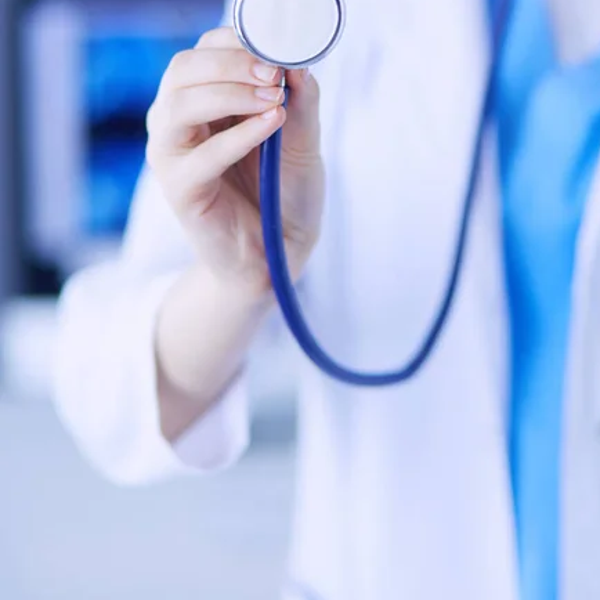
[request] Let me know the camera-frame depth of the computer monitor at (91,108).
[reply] 1476 millimeters
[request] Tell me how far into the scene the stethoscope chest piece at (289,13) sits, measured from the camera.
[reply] 648 millimeters
